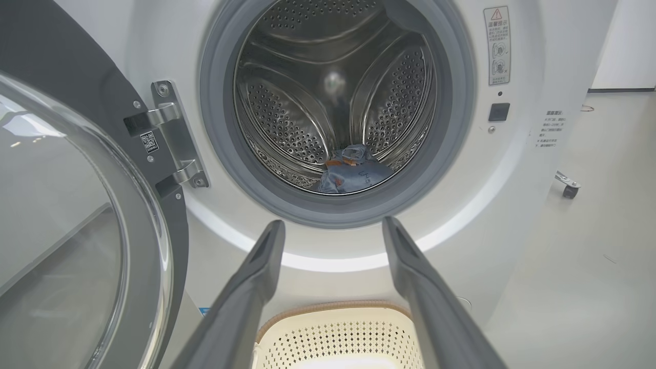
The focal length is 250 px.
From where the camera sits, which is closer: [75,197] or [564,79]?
[75,197]

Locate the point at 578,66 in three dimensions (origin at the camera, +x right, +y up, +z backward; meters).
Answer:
(0.274, 0.143, -0.259)

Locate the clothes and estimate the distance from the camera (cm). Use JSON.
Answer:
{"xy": [351, 173], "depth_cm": 49.5}

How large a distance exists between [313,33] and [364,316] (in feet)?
1.956

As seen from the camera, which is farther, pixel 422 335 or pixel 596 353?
pixel 596 353

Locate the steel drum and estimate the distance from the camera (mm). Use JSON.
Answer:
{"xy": [286, 117], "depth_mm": 660}

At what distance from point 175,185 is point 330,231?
8.88 inches

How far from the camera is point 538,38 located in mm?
250

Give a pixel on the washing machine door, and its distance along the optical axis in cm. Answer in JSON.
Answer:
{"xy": [62, 216], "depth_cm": 17.9}

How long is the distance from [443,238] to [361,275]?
0.473 ft

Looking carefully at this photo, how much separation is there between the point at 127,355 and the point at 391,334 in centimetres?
40.6

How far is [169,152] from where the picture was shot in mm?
293

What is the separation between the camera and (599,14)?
233 millimetres

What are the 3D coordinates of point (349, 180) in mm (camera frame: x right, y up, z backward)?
(40, 32, -488)

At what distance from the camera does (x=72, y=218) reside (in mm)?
187

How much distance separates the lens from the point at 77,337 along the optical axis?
0.190 metres

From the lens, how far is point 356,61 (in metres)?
0.572

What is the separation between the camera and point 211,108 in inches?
11.96

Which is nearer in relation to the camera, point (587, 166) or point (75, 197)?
point (75, 197)

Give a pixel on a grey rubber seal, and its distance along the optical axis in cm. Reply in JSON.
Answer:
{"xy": [218, 133], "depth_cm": 31.9}

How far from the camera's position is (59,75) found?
18.0cm
